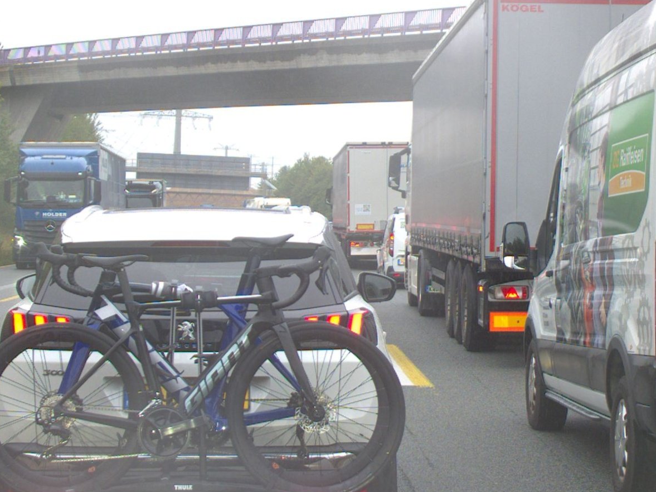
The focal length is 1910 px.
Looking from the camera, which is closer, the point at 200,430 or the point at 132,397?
the point at 200,430

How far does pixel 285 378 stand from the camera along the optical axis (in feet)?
23.8

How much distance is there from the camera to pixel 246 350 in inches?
290

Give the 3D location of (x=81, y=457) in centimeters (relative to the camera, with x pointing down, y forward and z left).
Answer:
(79, 723, 93)

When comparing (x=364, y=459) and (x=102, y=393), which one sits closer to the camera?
(x=364, y=459)

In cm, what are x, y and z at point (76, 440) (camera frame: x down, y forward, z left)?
(72, 709, 93)

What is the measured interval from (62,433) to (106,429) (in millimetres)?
163

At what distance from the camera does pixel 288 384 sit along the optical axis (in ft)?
24.2

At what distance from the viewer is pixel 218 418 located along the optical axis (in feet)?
23.6

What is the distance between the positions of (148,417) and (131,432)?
92 millimetres

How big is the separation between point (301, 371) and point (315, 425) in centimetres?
22

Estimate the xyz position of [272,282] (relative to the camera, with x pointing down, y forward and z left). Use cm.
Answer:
(14, 718, 21)

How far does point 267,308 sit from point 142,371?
0.58 metres

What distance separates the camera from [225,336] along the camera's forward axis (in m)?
7.43

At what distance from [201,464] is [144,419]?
396mm

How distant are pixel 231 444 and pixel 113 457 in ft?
1.78

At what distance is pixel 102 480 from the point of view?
23.8 ft

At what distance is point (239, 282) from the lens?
23.6ft

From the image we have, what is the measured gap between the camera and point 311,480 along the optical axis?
23.2ft

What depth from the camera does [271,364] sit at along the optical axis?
23.5ft

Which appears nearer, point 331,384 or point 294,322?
point 294,322
